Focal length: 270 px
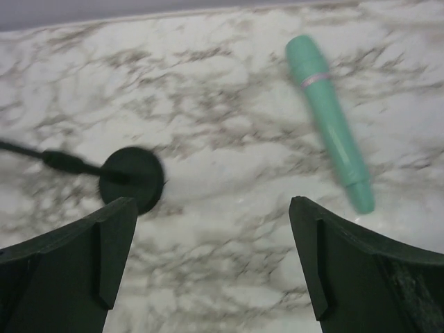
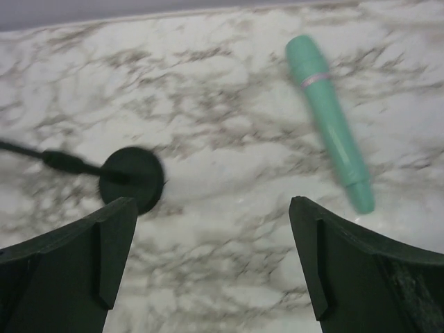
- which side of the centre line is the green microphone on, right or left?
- Right
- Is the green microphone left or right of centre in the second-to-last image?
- Right
